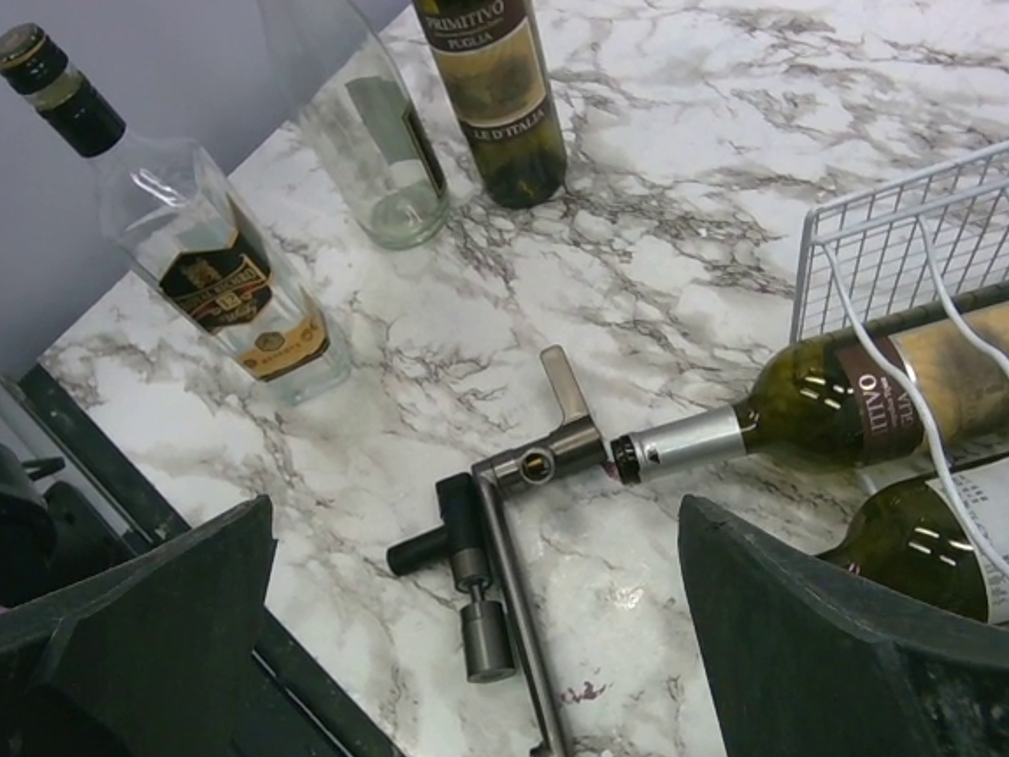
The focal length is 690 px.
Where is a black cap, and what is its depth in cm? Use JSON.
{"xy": [28, 60], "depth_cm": 30.7}
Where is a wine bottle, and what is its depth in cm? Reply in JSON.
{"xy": [485, 43], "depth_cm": 43.3}
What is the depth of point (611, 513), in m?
0.423
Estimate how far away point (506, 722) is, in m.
0.383
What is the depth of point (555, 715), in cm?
35.5
